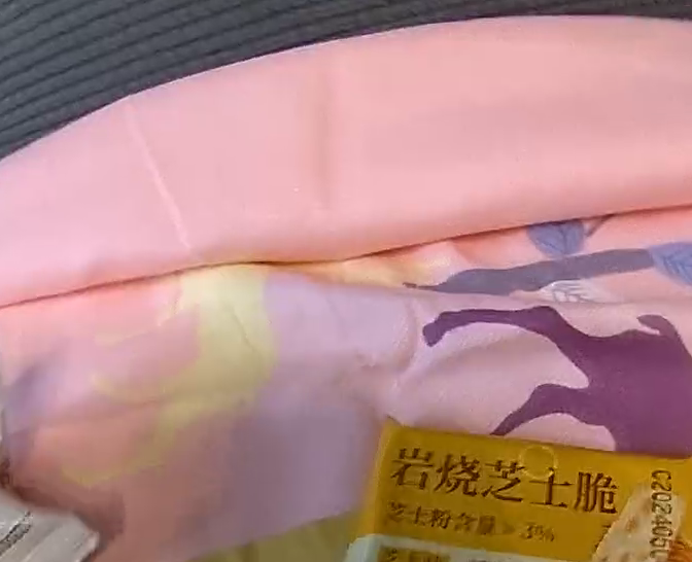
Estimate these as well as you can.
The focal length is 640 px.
1. How far from the point at (499,56) is the point at (484,310)? (Unit: cm)
8.6 cm
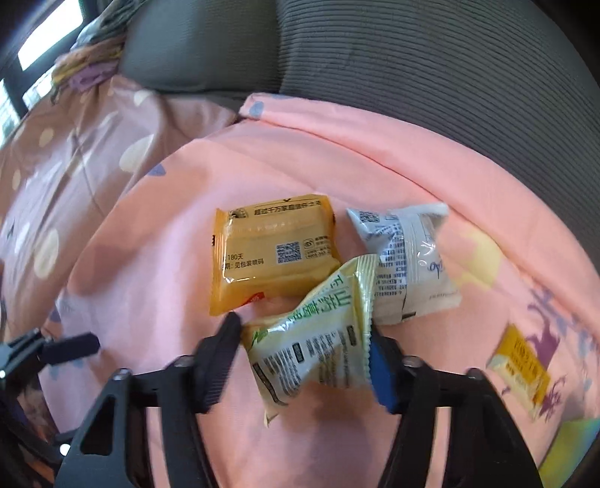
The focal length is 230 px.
2. How far from the point at (235,271) is the point at (180,384)? (Unit: cm)
7.8 cm
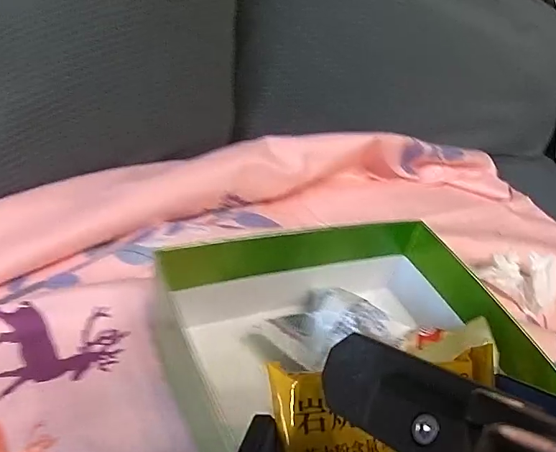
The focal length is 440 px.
3. How far from the point at (192,371) is the point at (87,381)? (Unit: cm)
10.9 cm
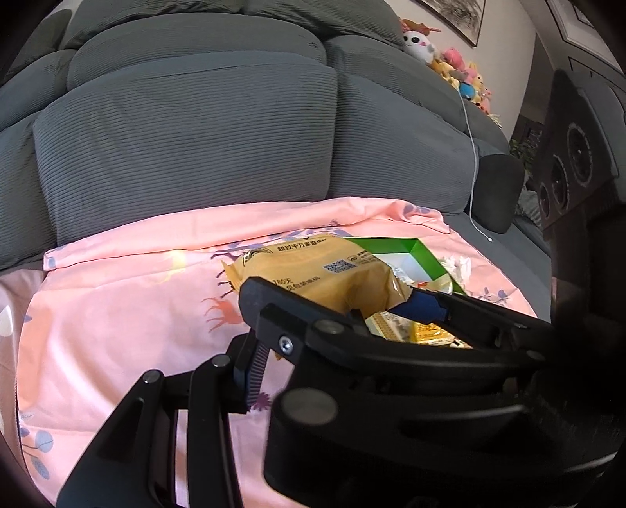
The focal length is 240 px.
4. How far from the point at (299,254) is the point at (151,206)? (Unit: cm)
36.8 cm
